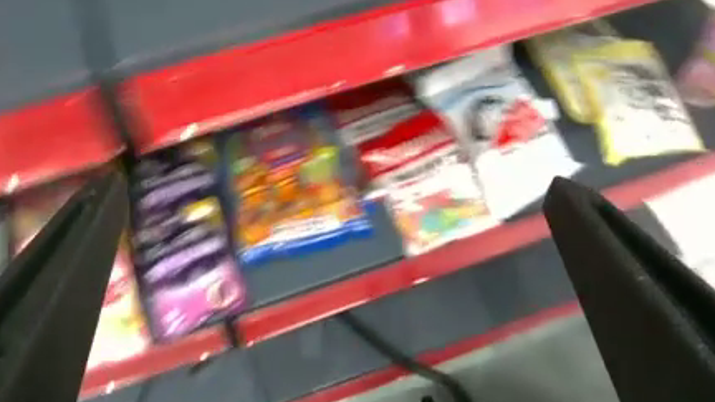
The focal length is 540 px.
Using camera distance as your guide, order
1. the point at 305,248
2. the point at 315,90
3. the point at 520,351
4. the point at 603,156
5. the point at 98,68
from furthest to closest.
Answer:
the point at 520,351 → the point at 603,156 → the point at 305,248 → the point at 315,90 → the point at 98,68

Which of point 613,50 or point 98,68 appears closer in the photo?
point 98,68

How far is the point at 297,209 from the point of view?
663mm

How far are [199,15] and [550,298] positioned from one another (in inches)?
36.97

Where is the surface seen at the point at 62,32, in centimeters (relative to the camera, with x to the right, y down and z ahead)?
(-16.6, -9.5, 29.3)

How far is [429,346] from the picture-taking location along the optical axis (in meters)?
1.021

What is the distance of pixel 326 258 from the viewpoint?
662mm

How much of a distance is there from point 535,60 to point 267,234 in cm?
48.2

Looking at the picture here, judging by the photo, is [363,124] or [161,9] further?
[363,124]

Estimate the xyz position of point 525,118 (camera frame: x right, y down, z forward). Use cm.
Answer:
(21.4, -10.6, 74.1)

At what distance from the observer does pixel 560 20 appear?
35.6 cm

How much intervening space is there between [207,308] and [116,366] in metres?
0.122

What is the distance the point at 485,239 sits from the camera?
0.708 meters

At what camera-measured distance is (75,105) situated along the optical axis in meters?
0.275

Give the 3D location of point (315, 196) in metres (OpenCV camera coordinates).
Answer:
(-0.054, -0.005, 0.675)

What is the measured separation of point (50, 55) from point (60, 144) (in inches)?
1.93

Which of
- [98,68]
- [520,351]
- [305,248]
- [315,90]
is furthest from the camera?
[520,351]

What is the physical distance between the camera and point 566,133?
780 mm

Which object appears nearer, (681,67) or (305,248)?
(305,248)

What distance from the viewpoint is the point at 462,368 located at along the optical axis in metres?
1.110

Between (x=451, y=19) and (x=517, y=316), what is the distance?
0.831 meters

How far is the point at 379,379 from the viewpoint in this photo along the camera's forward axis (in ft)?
3.299

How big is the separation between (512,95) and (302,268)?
0.361 meters
